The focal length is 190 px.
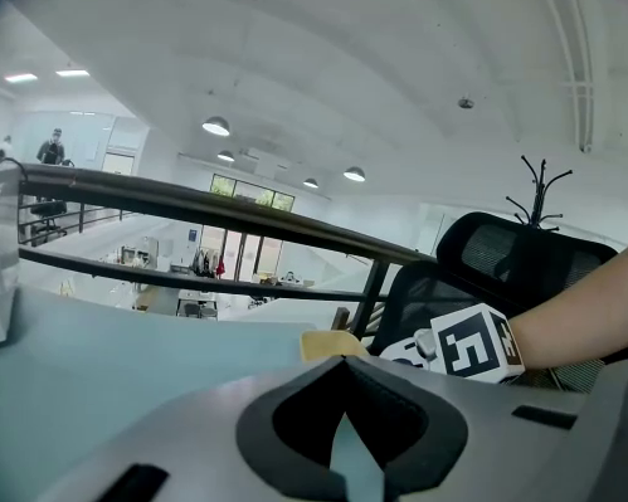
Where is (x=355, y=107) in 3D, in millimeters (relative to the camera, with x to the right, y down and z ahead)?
(731, -2856, 3233)

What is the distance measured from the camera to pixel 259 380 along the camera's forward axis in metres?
0.073

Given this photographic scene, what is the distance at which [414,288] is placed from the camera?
1.254 ft

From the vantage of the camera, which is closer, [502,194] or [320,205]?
[502,194]

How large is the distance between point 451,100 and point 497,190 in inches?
68.35

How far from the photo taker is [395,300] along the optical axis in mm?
416

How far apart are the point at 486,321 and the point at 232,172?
284.97 inches

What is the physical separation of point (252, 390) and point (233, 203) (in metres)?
0.456

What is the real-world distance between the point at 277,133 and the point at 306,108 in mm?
1358

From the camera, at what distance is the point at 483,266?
0.935ft

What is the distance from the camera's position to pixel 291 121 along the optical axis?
412.5cm

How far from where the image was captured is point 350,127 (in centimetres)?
391.7

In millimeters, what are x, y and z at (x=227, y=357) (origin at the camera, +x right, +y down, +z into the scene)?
(-159, 186, 300)

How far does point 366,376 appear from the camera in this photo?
0.078m

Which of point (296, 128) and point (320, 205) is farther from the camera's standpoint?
point (320, 205)

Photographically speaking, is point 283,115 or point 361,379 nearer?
point 361,379

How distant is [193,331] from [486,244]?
61.3 centimetres

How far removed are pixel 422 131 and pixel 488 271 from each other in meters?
4.313

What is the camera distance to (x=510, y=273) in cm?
24.8

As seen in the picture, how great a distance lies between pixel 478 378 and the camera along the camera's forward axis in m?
0.097

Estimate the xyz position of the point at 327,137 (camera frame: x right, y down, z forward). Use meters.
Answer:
(0.288, -2.898, 4.498)

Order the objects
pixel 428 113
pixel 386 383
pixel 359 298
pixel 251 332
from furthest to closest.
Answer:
pixel 428 113, pixel 359 298, pixel 251 332, pixel 386 383

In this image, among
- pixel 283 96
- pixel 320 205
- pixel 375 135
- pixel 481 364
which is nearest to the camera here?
pixel 481 364
